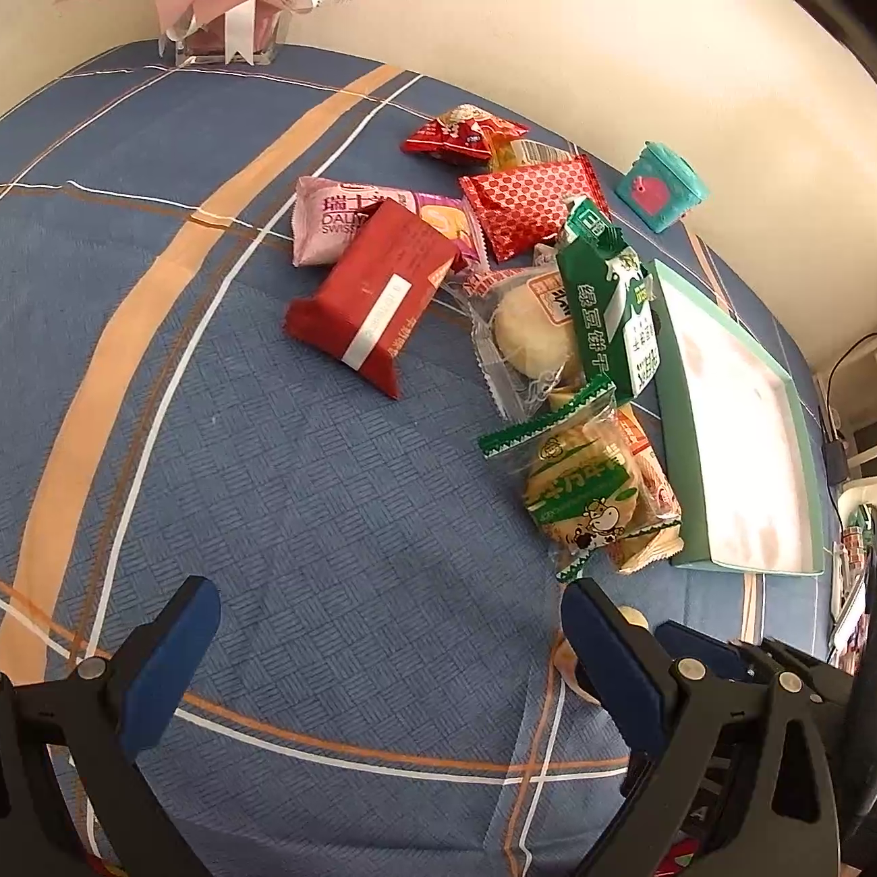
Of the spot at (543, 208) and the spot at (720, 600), the spot at (720, 600) is lower.
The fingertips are 2.4 centimetres off the table.
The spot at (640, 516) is 3.7 centimetres above the table.
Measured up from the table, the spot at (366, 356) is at 1.5 centimetres.
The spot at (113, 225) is 0.0 centimetres above the table.
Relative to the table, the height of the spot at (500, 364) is 1.8 centimetres.
